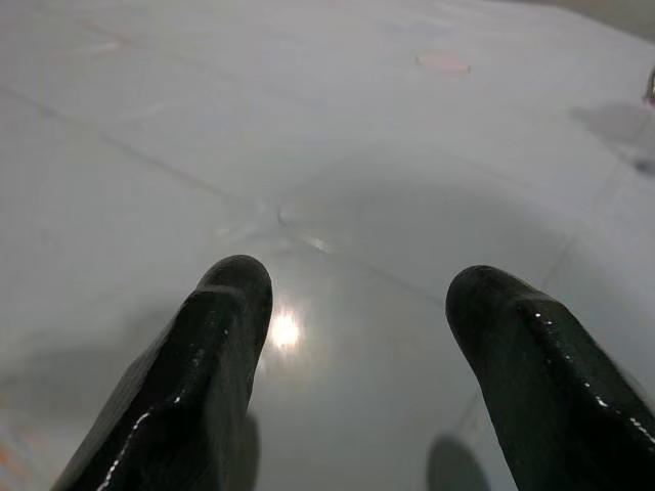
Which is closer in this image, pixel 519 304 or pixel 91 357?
pixel 519 304

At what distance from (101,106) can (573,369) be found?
0.856 ft

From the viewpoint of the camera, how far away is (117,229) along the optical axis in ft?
0.529

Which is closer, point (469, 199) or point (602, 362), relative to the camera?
point (602, 362)

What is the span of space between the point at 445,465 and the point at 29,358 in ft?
0.385

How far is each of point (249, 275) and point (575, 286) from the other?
0.137 meters

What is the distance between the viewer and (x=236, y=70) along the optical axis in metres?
0.311

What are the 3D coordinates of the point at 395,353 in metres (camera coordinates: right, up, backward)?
(0.020, -0.035, -0.133)

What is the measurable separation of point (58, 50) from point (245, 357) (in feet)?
1.060

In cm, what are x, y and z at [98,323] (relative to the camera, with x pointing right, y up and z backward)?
(-7.2, -2.5, -12.8)

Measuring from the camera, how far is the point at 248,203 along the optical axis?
7.26 inches

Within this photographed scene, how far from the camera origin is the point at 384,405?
4.67 inches

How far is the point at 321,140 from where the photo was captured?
0.781 feet

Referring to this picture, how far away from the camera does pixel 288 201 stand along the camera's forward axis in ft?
0.622

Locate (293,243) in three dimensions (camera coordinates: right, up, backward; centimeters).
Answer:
(-1.6, -0.1, -16.8)

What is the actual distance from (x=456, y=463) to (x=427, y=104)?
25.1cm

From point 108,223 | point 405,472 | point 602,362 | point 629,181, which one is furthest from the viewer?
point 629,181

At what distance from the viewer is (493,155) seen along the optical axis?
0.819 ft

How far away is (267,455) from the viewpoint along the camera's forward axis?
0.105 meters

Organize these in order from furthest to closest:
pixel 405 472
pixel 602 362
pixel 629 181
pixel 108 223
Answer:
1. pixel 629 181
2. pixel 108 223
3. pixel 405 472
4. pixel 602 362

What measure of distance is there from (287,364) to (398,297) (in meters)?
0.049

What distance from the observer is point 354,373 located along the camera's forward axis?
126mm

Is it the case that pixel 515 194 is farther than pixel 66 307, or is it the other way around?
pixel 515 194
